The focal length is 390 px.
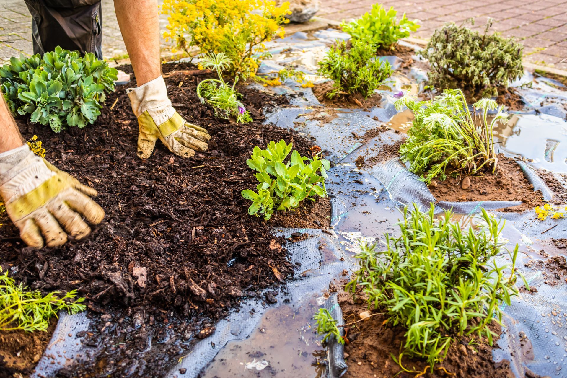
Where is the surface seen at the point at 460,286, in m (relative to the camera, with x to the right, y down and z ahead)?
(0.70, 0.38, 1.52)

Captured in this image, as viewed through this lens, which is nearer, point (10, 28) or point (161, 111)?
point (161, 111)

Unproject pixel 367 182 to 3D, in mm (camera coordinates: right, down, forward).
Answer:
(590, -45, 2717)

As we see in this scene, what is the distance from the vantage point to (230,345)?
1689 mm

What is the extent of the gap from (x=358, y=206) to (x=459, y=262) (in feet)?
3.13

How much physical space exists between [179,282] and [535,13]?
733 centimetres

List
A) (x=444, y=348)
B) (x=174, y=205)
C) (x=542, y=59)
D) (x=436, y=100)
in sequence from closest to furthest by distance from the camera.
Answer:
(x=444, y=348)
(x=174, y=205)
(x=436, y=100)
(x=542, y=59)

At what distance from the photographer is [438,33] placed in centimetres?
399

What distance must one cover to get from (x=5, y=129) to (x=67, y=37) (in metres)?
1.89

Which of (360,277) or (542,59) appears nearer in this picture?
(360,277)

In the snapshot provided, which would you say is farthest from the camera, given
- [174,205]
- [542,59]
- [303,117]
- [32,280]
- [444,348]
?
[542,59]

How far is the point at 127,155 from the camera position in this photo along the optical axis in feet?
9.14

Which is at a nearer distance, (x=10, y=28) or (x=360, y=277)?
(x=360, y=277)

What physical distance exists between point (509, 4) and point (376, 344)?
300 inches

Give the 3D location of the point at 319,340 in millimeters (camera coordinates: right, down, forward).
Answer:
(159, 665, 1704)

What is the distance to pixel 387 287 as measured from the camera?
1509 mm

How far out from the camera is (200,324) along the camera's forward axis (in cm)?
176

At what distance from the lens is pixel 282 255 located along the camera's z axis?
6.82 feet

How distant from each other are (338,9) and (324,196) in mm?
5409

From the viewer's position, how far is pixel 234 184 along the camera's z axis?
2.52 m

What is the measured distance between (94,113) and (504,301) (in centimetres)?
284

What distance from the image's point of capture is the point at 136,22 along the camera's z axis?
2.72m

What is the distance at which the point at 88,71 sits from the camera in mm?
2852
